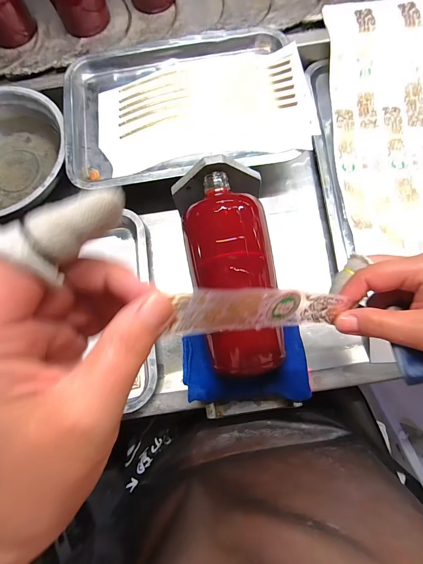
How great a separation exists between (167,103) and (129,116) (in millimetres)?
56

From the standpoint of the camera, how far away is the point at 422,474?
0.693 m

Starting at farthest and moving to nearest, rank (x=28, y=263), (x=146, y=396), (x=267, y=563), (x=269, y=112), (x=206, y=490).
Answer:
(x=269, y=112) > (x=146, y=396) > (x=206, y=490) > (x=267, y=563) > (x=28, y=263)

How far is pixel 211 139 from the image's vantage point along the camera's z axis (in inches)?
14.75

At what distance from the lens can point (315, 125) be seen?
34.1 centimetres

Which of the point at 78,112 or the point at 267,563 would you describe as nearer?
the point at 267,563

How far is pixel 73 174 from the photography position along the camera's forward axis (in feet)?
1.175

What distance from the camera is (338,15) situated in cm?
41.7

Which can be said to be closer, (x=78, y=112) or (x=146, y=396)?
(x=146, y=396)

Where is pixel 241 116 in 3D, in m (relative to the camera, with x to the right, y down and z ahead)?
(0.040, -0.218, 0.373)

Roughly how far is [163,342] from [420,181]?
40.8 centimetres

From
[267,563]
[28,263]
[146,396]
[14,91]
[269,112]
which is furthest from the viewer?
[14,91]

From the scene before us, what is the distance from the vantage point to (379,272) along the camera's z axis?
209 mm

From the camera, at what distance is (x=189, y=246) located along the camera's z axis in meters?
0.271

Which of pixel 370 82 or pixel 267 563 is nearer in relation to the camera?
pixel 267 563

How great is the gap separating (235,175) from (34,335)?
0.829 feet

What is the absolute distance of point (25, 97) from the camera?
40.7 centimetres

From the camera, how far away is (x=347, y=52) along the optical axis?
413mm

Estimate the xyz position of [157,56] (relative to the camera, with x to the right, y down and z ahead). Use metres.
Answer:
(-0.076, -0.320, 0.402)

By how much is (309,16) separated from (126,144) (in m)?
0.346

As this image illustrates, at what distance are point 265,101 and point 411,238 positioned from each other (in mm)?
260

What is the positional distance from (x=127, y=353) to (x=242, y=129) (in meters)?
0.351

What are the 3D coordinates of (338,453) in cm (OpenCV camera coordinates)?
(12.7, 17.1, 28.3)
